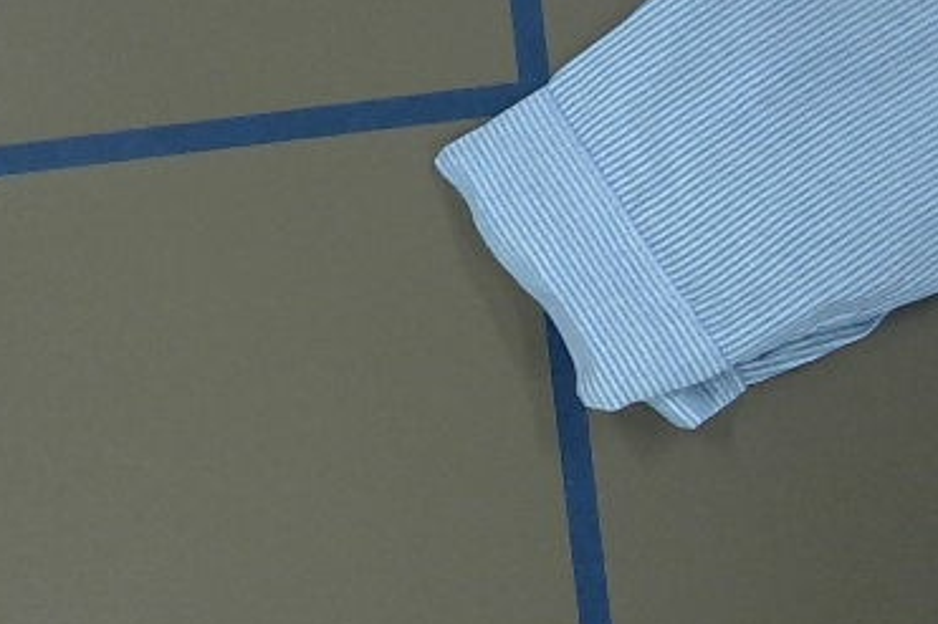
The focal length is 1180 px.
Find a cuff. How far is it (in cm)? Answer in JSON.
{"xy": [549, 216], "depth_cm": 36.8}
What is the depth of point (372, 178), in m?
0.381
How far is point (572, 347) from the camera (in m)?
0.369
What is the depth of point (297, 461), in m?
0.381
